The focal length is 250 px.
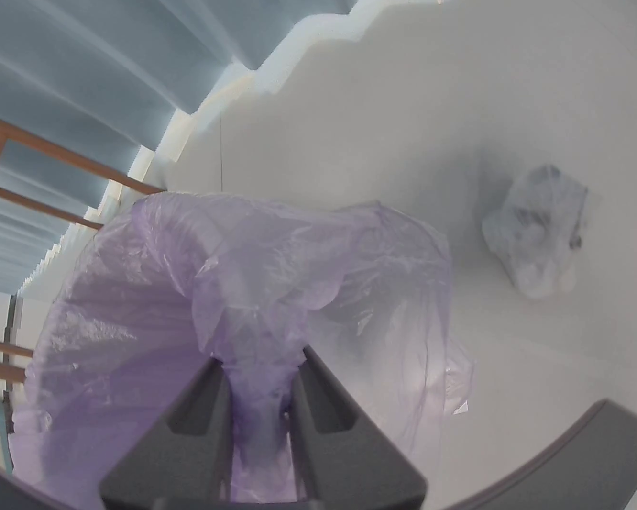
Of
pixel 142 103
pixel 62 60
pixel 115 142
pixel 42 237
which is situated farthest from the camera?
pixel 42 237

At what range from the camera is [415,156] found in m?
0.303

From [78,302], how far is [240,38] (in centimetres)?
50.2

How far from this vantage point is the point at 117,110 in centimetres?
40.0

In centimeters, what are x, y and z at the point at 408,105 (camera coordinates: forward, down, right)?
(31.7, -20.7, 14.0)

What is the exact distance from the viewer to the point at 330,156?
35.4 cm

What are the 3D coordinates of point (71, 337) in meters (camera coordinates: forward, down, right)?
(0.129, 0.074, -0.184)

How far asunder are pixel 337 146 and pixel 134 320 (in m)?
0.337

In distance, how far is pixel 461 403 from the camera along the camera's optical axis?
218 mm

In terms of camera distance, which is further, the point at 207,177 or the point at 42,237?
the point at 42,237

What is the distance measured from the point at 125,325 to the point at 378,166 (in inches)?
13.14

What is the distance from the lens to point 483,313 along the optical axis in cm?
24.6

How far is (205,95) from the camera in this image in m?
0.465

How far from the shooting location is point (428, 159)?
0.296 m

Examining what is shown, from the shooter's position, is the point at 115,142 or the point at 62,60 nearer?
the point at 62,60

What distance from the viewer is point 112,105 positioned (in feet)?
1.261

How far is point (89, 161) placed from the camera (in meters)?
0.334

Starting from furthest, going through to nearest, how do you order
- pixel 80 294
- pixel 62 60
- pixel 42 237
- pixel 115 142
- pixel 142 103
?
pixel 42 237, pixel 115 142, pixel 142 103, pixel 62 60, pixel 80 294

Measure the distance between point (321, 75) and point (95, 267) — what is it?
18.34 inches

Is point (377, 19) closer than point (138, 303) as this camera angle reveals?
No

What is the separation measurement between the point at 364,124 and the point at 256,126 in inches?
8.76

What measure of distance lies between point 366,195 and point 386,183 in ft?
0.100

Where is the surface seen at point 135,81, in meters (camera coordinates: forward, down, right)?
(0.397, -0.415, -0.431)
